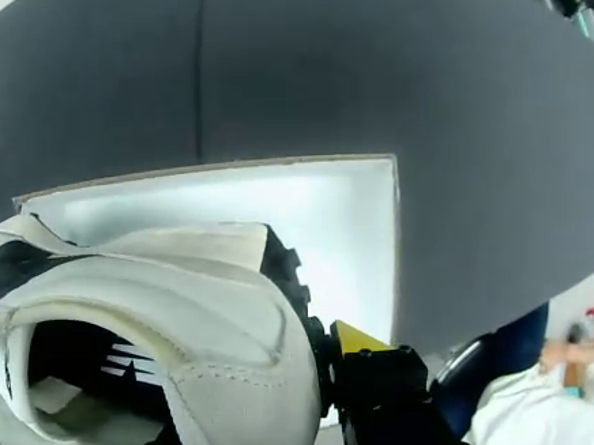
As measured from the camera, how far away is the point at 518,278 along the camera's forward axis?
0.40m

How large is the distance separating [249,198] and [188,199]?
2.70 inches

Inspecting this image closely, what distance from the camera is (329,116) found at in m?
0.31

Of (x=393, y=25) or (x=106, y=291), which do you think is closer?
(x=106, y=291)

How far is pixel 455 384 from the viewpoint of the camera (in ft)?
2.29

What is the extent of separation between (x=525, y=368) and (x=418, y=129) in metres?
0.78

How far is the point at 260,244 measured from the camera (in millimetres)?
117

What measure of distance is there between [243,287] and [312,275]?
0.846ft

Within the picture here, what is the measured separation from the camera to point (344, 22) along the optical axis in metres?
0.29

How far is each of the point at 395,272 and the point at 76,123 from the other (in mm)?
405

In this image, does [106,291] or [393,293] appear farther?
[393,293]

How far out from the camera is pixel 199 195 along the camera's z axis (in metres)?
0.30

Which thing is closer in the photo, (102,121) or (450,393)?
(102,121)

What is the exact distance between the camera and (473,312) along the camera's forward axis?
15.54 inches

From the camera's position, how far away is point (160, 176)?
0.679 feet

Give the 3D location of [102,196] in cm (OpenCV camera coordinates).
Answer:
(-23.1, -2.9, 28.5)

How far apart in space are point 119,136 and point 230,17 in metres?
0.20

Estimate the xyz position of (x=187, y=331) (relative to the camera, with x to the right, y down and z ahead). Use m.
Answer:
(-0.027, 0.026, 0.063)

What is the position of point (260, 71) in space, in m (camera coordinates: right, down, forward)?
(-0.043, -0.171, 0.294)

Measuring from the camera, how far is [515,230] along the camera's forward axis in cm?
38.2

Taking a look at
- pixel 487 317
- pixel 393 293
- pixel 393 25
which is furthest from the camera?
pixel 487 317

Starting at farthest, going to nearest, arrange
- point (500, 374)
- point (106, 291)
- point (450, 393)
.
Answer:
point (450, 393) > point (500, 374) > point (106, 291)

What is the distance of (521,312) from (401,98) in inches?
18.62
